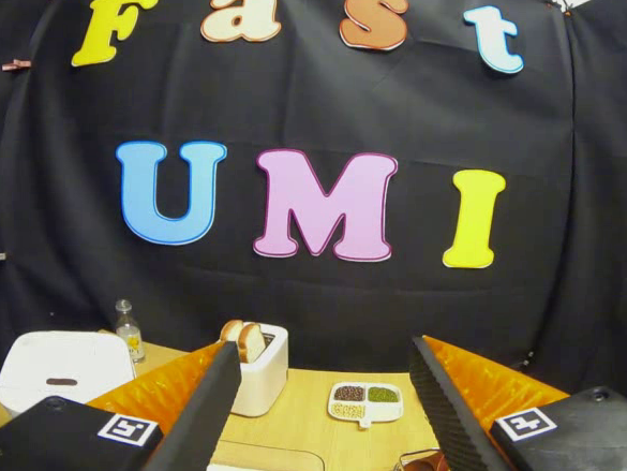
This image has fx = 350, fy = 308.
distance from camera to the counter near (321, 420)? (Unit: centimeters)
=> The depth is 62.7 centimeters.
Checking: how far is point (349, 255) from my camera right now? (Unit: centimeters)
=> About 90.0 centimeters from the camera.
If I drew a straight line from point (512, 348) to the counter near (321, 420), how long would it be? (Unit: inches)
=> They're about 27.8 inches apart.
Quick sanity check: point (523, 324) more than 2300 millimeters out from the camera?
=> Nope
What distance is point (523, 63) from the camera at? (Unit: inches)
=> It's 31.7 inches away.
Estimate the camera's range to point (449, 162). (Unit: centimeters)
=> 85.4 centimeters from the camera.
